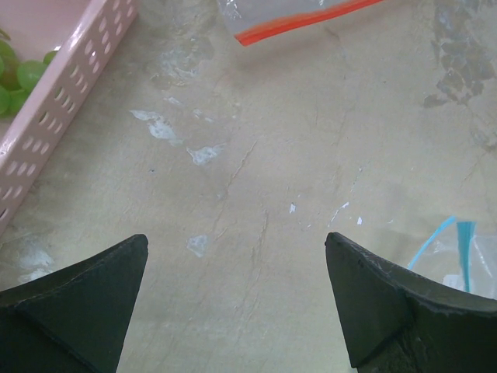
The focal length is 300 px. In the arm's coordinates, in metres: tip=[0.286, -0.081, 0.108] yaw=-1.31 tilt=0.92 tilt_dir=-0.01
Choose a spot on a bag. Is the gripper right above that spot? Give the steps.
Bag: pixel (458, 258)
Going straight down, the gripper lands at: (201, 225)
Offset right in the image ≈ 0.280 m
Offset up in the image ≈ -0.044 m
Image right, in the arm's axes = (cos(yaw), sin(yaw)) = (cos(-1.31), sin(-1.31)) = (0.258, -0.966)
Image up, in the arm's axes = (-sin(yaw), cos(yaw)) = (0.966, 0.258)
Move = offset right * image right + offset up * image up = 0.280 * (0.258, -0.966) + (-0.044) * (0.966, 0.258) = (0.030, -0.282) m
New position = tip + move = (0.286, -0.081) + (0.030, -0.282) = (0.316, -0.363) m
Length of the move = sqrt(0.030^2 + (-0.282)^2) = 0.284 m
Lined up (within 0.02 m)? 0.284 >= 0.02, so no
